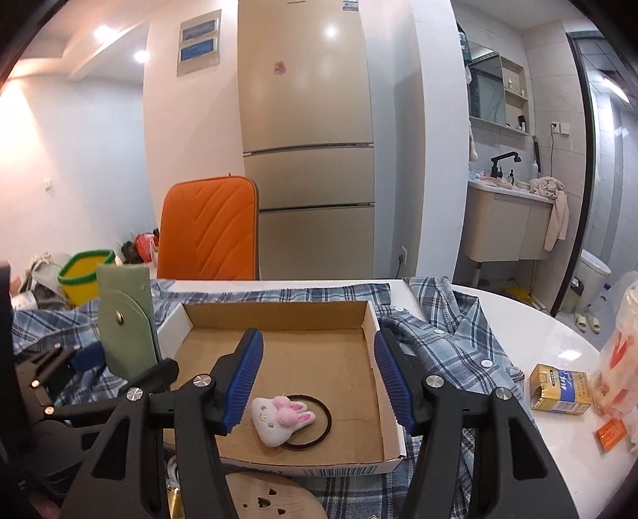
What's the z-distance of the surface at [421, 338] from the camera? Reply in plain English.
Measured from the camera, the surface at [421, 338] is 226 mm away.
Estimate how far from the lens the surface at [391, 359] is. Reply in plain English.
The range from the camera to the surface at [391, 359] is 92 mm.
Guess how far the surface at [324, 197] is from the lens. Reply in plain English.
From the lens, the surface at [324, 197] is about 959 mm away.
For this image, determine the depth of the surface at [339, 244]. Reply in plain English.
The camera sees the surface at [339, 244] at a depth of 1049 mm.
